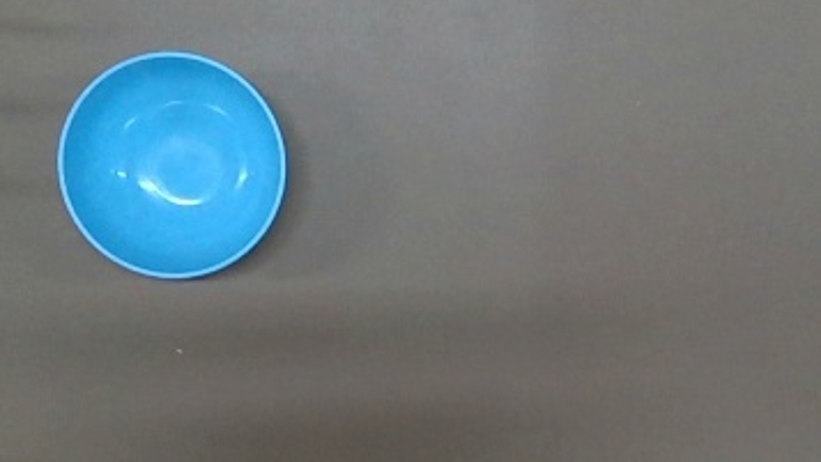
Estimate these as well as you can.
By my estimate, the blue bowl is 56.2 cm from the camera.
Edge to edge, the blue bowl spans 13.3 cm.
